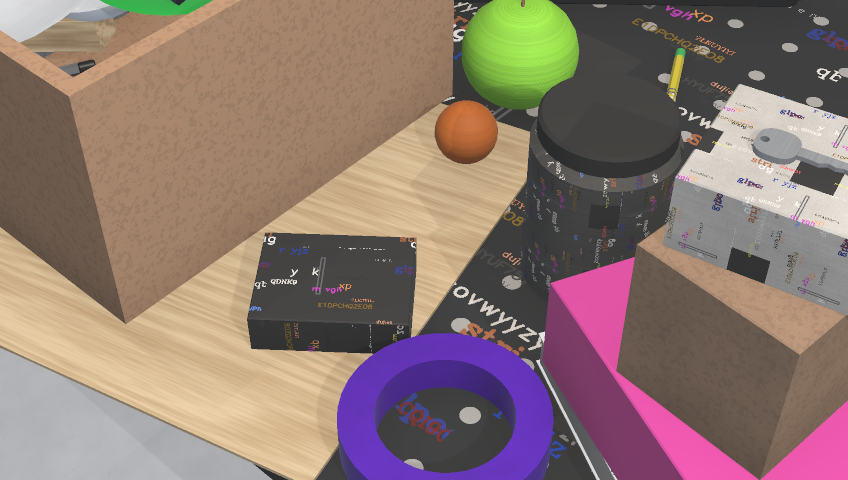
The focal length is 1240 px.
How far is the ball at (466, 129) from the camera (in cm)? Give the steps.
Actual size ≈ 4.2 cm
Edges: (466, 100), (466, 163)
Size in pixels = 163 - 100 = 63 px
Depth = focal length · actual size / size in pixels = 1240 · 4.2 / 63 = 82.7 cm
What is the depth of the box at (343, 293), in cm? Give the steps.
Actual size ≈ 9.3 cm
Edges: (253, 290), (413, 296)
Size in pixels = √((413 - 253)² + (296 - 290)²) = 160 px
Depth = focal length · actual size / size in pixels = 1240 · 9.3 / 160 = 72.1 cm
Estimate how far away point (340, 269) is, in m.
0.736
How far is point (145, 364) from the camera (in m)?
0.719
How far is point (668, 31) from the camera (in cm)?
96.5
